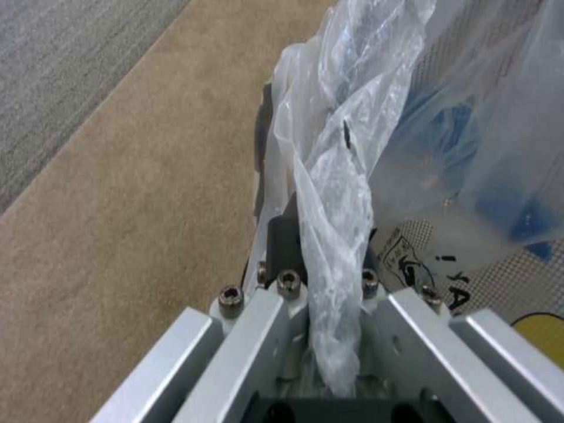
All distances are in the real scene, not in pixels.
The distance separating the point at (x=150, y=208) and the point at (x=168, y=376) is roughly 16.9in.
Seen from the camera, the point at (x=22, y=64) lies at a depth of 23.0in.
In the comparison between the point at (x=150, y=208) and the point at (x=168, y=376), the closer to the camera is the point at (x=168, y=376).
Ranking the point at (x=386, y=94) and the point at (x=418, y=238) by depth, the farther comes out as the point at (x=418, y=238).
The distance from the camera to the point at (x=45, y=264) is 15.6in.
